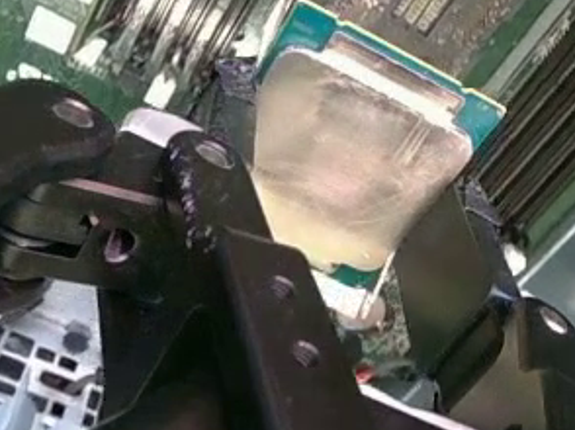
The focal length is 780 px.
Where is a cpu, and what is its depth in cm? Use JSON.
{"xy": [353, 155], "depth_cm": 14.6}
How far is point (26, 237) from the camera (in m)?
0.10
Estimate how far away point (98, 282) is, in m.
0.11
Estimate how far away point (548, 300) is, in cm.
27.1
